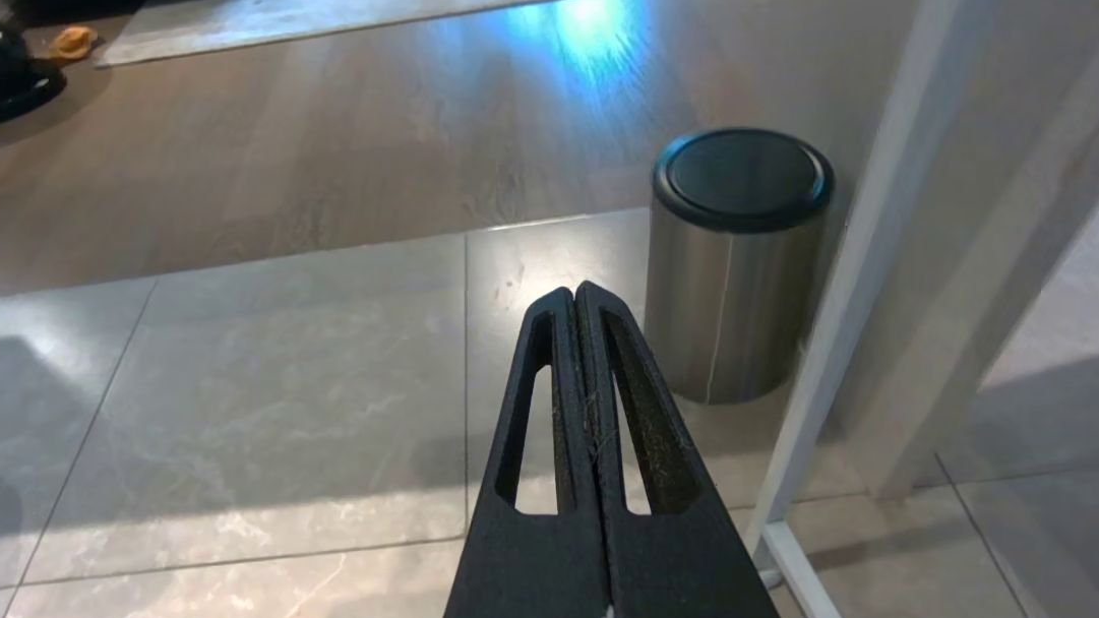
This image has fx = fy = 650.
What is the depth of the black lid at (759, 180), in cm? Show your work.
True span: about 19.7 cm
Edge pixels: (653, 180), (833, 180)
Span in the image = 833 - 653 = 180 px
Distance = focal length * true span / span in the image = 650 * 19.7 / 180 = 71.1 cm
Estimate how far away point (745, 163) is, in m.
0.749
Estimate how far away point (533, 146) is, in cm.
131.5
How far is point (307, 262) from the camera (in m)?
1.159
